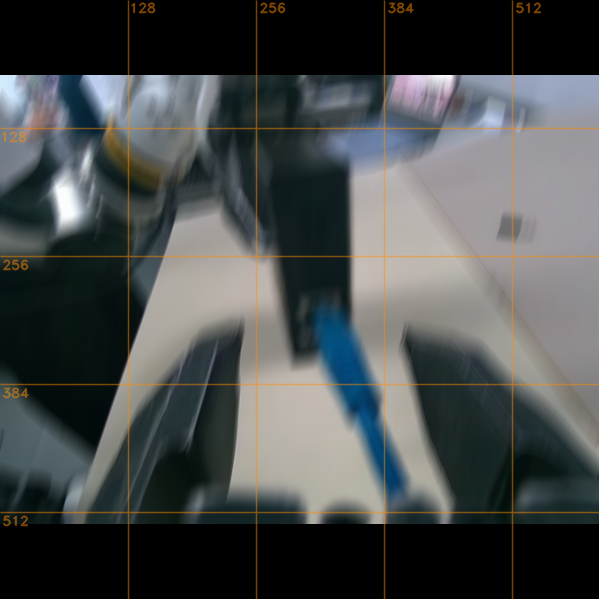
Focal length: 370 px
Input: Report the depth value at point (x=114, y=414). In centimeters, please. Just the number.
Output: 34.5
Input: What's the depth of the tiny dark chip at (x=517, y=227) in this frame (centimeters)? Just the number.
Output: 41.2
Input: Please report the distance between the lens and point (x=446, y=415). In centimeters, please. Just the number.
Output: 7.9
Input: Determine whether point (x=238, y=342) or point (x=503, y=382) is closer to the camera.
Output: point (x=503, y=382)
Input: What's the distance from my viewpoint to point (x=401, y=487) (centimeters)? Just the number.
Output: 6.4
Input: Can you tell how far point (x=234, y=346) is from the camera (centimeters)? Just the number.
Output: 10.4
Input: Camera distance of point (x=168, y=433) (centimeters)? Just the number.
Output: 6.0
